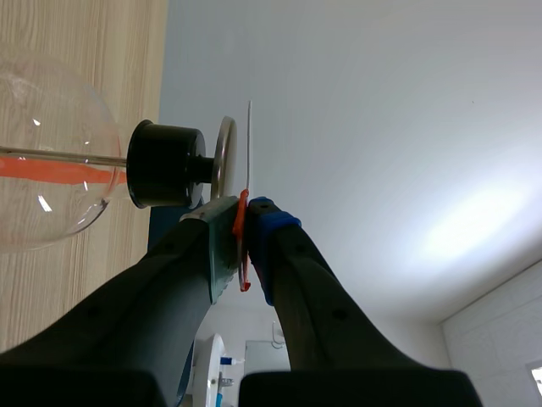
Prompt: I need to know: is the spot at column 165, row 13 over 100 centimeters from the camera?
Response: nope

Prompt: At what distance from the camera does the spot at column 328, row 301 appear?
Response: 7.1 centimeters

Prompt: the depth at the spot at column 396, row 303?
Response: 244.8 centimeters

